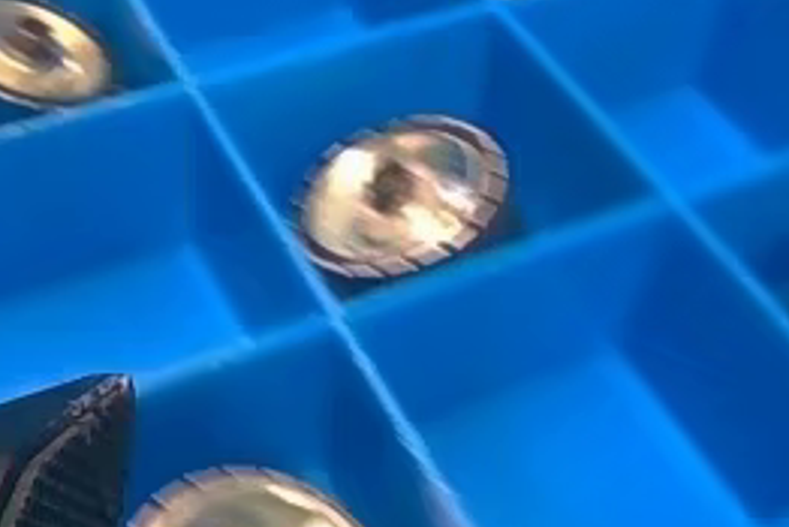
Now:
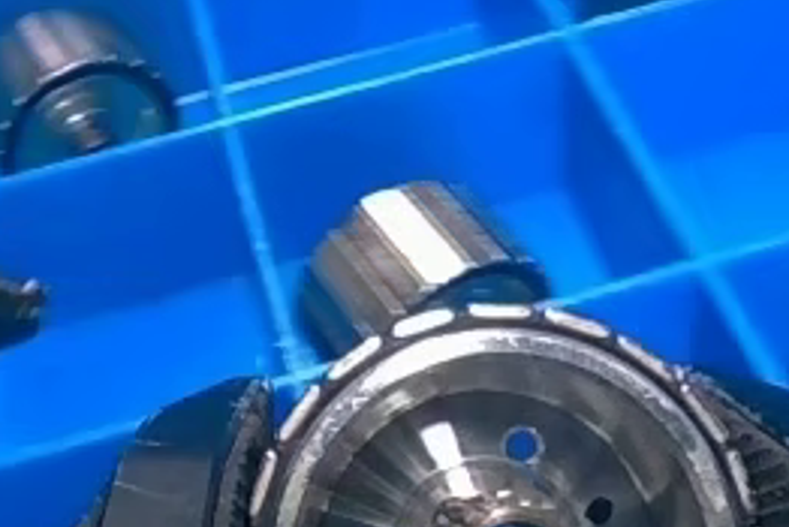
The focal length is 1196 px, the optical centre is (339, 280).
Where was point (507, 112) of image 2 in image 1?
out of view
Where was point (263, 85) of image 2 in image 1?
out of view
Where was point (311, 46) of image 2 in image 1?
out of view
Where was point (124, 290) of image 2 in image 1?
out of view
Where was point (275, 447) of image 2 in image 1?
on the gripper
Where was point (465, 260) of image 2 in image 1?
out of view
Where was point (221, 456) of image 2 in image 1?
on the gripper
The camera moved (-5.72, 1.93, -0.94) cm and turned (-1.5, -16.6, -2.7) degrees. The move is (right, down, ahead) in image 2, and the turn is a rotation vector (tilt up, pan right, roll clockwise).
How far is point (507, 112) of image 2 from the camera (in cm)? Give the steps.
Same point in image 1: out of view, so can't triangulate
Depth by eye ≈ 19.3 cm
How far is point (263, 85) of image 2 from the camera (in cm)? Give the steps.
Same point in image 1: out of view, so can't triangulate
Depth by eye ≈ 23.1 cm
